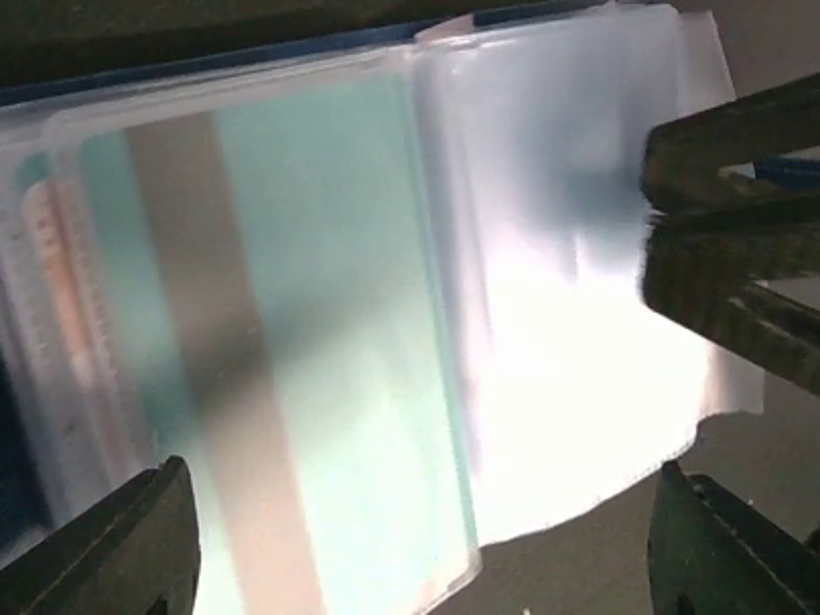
the teal credit card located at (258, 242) left-right relation to gripper: left
the teal credit card observed depth: 11.8 cm
